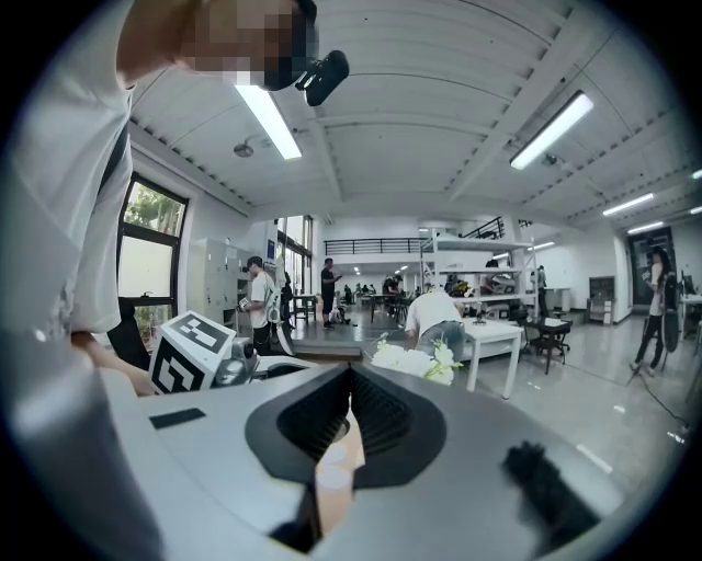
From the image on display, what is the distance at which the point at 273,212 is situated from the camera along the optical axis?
9.510 ft

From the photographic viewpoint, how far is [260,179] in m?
2.152

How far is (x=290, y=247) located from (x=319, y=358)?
3.139 m

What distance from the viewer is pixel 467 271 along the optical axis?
81.95 inches

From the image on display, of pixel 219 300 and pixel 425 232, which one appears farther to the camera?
pixel 425 232

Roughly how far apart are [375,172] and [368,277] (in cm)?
323.8

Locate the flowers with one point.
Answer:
[415, 358]

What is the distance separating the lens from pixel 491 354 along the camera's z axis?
201.0 cm

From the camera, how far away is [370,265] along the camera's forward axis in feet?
16.540

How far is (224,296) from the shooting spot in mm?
1965

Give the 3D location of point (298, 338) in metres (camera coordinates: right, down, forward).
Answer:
(-1.012, 1.082, 3.005)

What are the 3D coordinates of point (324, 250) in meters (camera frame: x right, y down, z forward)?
(-0.842, -0.954, 4.954)

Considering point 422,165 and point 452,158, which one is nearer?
point 452,158

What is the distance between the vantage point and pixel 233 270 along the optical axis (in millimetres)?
2143

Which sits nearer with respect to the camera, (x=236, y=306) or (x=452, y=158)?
(x=452, y=158)

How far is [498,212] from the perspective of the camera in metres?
2.481

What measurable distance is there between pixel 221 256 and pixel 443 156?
3.288 m

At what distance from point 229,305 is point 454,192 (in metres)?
3.880
